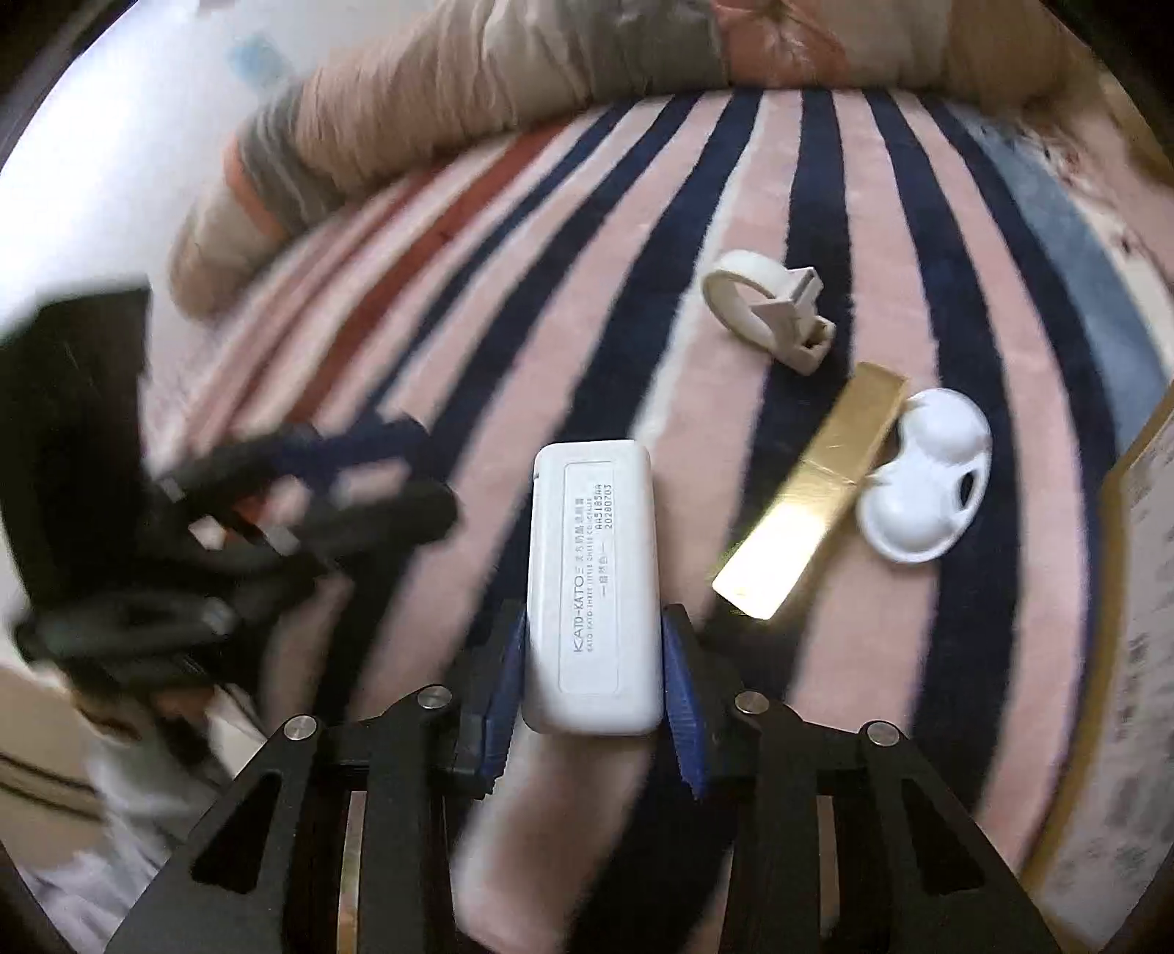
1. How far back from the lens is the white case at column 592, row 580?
around 4.5 in
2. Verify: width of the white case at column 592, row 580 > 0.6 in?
yes
